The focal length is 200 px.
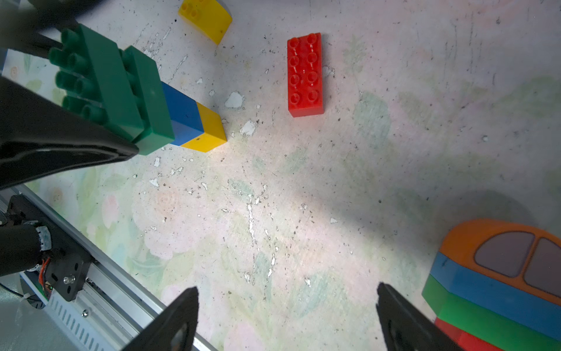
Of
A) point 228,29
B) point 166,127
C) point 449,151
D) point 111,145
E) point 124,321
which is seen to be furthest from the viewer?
point 124,321

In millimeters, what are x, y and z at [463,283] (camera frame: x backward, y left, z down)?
(-134, -122, 64)

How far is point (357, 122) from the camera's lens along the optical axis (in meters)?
0.19

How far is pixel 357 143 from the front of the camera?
0.607 ft

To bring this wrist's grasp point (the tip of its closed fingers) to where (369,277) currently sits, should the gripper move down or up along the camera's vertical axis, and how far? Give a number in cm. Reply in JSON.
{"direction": "down", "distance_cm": 3.1}

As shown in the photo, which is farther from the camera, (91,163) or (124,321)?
(124,321)

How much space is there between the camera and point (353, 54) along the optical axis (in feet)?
0.62

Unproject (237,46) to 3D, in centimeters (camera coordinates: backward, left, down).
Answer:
(-22.4, 5.1, -14.2)

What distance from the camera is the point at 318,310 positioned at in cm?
19.2

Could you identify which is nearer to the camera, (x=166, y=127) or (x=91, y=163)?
(x=91, y=163)

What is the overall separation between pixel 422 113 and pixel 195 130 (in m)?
0.20

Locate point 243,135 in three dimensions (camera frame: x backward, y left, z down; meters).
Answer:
(-0.219, 0.043, -0.047)

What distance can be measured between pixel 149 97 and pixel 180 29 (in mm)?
170

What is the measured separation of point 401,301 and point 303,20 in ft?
0.77

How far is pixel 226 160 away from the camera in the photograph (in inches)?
8.83

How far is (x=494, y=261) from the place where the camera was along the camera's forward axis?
12.9 centimetres

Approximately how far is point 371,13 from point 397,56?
47 mm

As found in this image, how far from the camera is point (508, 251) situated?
128mm

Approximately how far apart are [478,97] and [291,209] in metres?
0.18

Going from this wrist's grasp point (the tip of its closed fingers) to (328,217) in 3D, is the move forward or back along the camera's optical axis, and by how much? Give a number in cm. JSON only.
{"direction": "forward", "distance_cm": 9.6}

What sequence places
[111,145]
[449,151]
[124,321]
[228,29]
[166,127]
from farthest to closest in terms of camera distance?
[124,321] → [228,29] → [449,151] → [166,127] → [111,145]

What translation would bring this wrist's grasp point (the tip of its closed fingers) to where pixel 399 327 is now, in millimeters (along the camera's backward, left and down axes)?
(20, -43, 1)

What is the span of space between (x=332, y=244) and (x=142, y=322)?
262 millimetres

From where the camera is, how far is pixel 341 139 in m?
0.19

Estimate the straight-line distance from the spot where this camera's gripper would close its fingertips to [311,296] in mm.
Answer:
116

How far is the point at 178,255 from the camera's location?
24.0 cm

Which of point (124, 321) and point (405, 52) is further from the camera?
point (124, 321)
